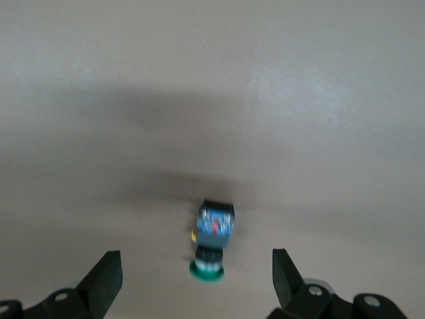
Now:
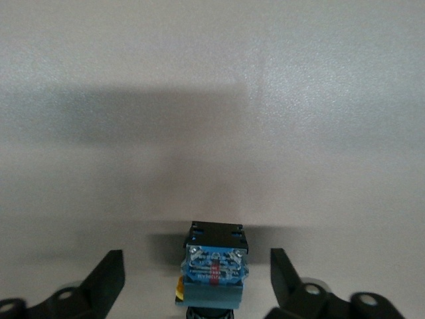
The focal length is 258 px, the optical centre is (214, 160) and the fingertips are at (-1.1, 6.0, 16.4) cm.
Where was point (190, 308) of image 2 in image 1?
[199, 248]
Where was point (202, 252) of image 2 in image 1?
[209, 214]
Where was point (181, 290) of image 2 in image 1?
[195, 236]
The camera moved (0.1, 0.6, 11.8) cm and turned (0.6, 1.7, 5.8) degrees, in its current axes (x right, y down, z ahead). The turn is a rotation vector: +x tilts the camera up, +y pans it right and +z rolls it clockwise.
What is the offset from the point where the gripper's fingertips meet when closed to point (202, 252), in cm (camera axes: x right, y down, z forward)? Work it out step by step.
Match in image 1: (209, 214)
Lens distortion: small
With the camera's turn undone = (209, 214) rotated by (-0.6, -1.7, -5.8) degrees = (207, 217)
Disparity in y = 217 - 252 = -35 px
Pixels from centre = 217 - 160 = 57 px
Depth = (focal length * move down - pixels from centre * move ahead) / disparity = (258 * 0.6 - 57 * 11.8) / (-35) = (154.8 - 672.6) / (-35) = -517.8 / (-35) = 14.8 cm
Right of the camera = (x - centre x) * depth / focal length = (202 - 214) * 14.8 / 258 = -0.7 cm
Down from the camera = (y - centre y) * depth / focal length = (252 - 160) * 14.8 / 258 = 5.3 cm
From the fingertips = (right, down, depth) - fingertips = (-0.7, 5.3, 14.8) - (-1.1, 6.0, 16.4) = (0.4, -0.7, -1.6) cm
Between the fingers? yes
